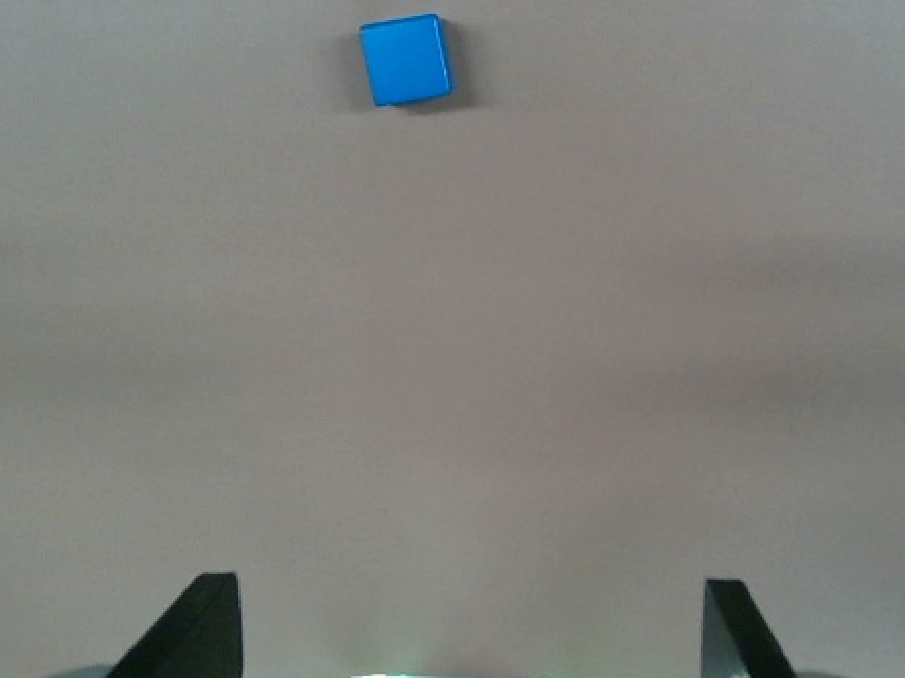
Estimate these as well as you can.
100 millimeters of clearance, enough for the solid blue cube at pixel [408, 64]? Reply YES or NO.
YES.

